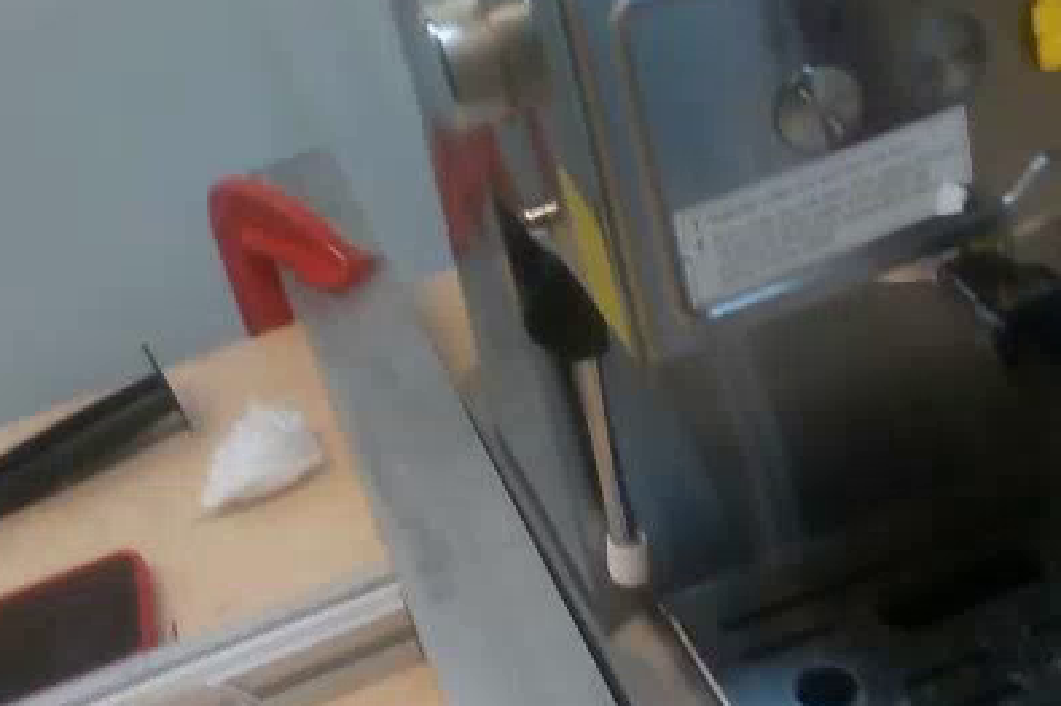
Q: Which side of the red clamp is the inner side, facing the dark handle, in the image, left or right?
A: right
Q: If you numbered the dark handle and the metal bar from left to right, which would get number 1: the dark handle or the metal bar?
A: the metal bar
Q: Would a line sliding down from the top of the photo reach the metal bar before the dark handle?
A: no
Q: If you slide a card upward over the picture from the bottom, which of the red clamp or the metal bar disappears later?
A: the red clamp
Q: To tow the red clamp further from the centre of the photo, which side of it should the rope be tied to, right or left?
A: left
